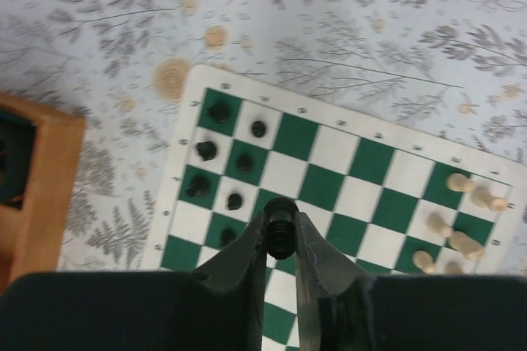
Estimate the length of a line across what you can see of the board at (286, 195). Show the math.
Real span ~ 33.5 cm
Edge pixels: (166, 165), (505, 250)
Apparent span = sqrt((505 - 166)**2 + (250 - 165)**2) = 349 px
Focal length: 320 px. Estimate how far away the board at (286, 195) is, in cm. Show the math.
Distance = focal length * real span / apparent span = 320 * 33.5 / 349 = 30.7 cm
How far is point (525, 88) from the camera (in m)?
0.276
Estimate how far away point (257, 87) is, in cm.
28.9
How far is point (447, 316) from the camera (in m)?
0.030
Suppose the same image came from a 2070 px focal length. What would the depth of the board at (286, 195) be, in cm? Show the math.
Distance = focal length * real span / apparent span = 2070 * 33.5 / 349 = 198.7 cm
